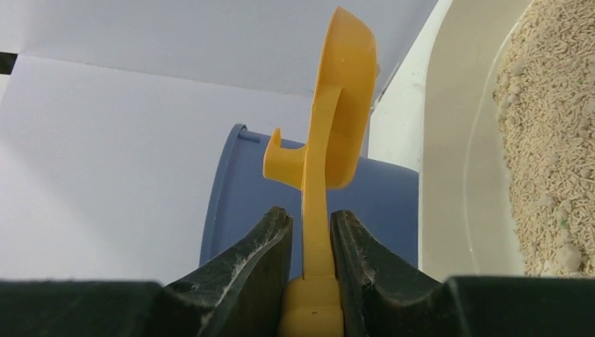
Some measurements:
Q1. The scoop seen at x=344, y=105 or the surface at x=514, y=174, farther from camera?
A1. surface at x=514, y=174

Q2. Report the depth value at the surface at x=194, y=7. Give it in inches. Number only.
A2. 31.1

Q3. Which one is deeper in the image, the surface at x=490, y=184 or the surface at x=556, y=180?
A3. surface at x=490, y=184

